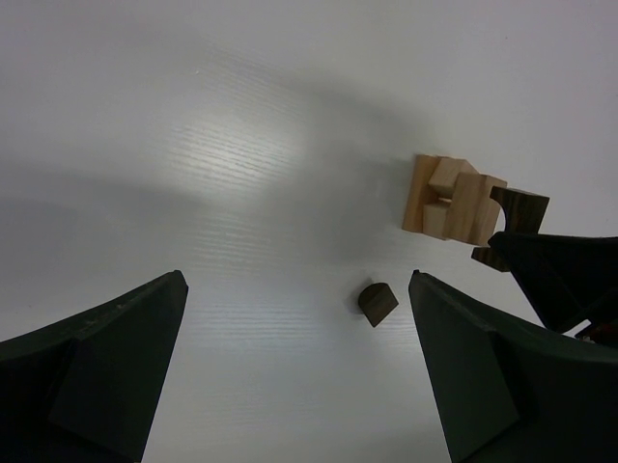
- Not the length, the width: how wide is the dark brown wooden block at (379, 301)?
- That'd be about 0.034 m.
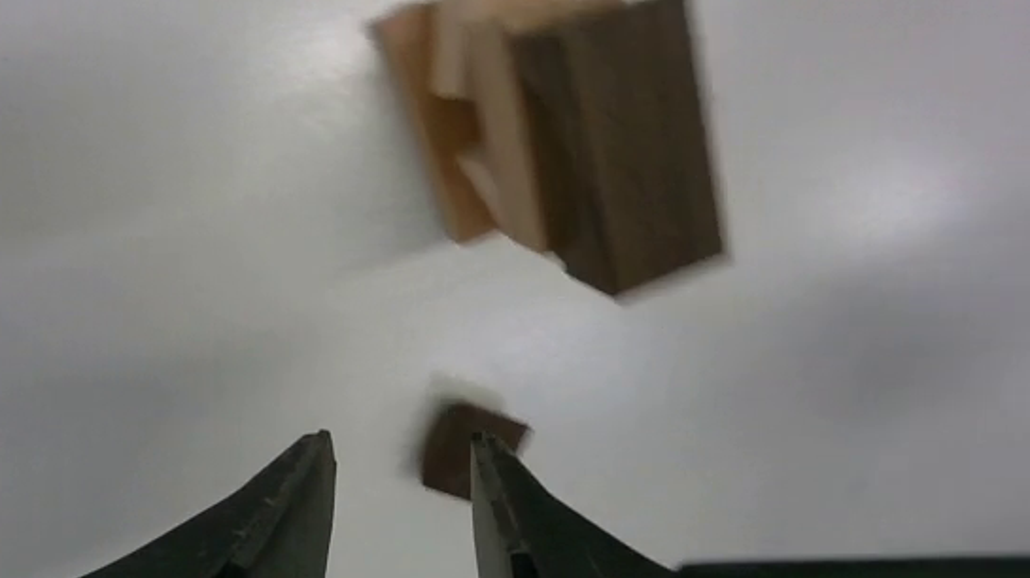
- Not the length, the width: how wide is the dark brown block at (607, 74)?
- That'd be about 0.039 m.
